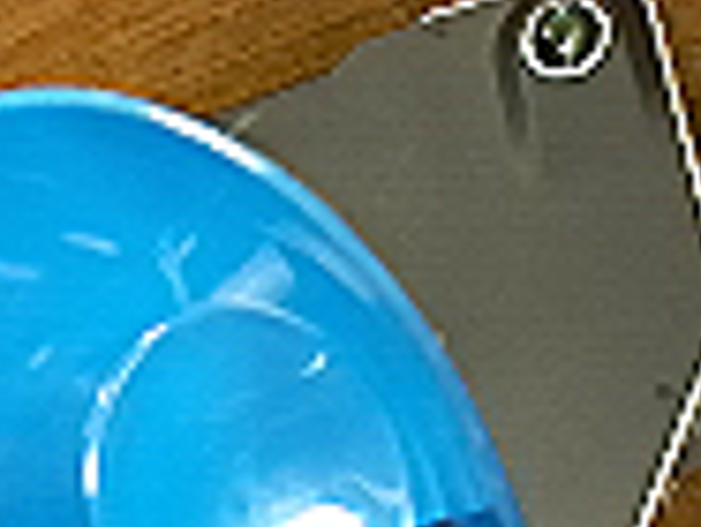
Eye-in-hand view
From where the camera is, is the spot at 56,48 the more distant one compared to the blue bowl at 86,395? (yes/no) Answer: Yes.
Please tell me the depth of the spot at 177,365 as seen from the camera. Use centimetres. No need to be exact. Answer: The depth is 19 centimetres.
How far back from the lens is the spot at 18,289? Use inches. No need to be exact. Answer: It's 7 inches away.
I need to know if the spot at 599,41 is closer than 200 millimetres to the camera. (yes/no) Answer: No.
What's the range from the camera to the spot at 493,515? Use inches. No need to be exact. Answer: The spot at 493,515 sits about 4 inches away.
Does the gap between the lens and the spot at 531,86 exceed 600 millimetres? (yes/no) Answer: No.
